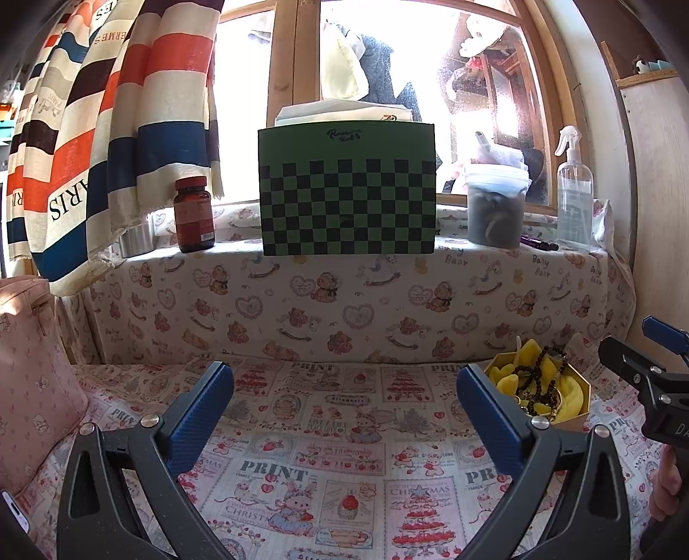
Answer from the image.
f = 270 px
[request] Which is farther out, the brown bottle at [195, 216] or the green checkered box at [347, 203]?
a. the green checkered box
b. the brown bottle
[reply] b
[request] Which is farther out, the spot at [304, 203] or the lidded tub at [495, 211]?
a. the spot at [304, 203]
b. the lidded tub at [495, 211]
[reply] b
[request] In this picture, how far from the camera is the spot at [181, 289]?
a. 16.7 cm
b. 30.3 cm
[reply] b
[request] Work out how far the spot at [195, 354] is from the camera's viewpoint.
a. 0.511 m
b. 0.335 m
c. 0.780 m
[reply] b
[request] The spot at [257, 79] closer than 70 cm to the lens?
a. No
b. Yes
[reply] b
